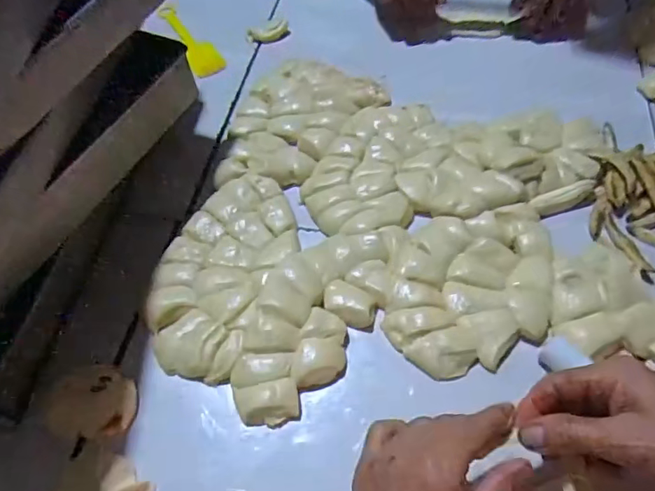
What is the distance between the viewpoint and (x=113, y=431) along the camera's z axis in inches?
15.82

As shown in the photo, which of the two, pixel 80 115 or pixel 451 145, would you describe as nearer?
pixel 80 115

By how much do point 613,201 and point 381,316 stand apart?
0.27 m

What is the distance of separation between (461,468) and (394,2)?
0.57 m

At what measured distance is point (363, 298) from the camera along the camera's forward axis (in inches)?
17.78

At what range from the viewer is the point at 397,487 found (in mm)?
279

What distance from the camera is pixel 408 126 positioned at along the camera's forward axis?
0.57 m

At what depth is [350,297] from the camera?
0.45 meters

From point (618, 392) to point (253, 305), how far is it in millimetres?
282

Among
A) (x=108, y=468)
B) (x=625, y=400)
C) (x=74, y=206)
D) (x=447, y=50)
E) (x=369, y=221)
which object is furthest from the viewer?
(x=447, y=50)

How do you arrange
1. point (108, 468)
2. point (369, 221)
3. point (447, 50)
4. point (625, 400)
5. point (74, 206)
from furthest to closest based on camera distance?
point (447, 50) > point (369, 221) > point (74, 206) > point (108, 468) > point (625, 400)

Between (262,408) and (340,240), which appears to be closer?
(262,408)

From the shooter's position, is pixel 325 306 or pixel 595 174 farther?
pixel 595 174

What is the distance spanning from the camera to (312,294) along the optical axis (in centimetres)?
45.0

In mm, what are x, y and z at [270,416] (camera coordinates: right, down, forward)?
(-47, 140, 402)

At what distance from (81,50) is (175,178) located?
0.17 meters

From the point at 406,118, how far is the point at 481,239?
18.2 cm

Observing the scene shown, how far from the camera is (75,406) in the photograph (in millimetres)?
406

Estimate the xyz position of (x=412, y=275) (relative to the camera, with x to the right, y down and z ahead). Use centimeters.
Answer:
(7.9, 2.8, 46.0)

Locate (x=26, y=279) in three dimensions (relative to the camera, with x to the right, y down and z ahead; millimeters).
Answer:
(-245, 28, 402)

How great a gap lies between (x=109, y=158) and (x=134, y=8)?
137 mm

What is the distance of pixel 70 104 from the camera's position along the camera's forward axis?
0.40 meters

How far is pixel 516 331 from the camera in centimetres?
43.0
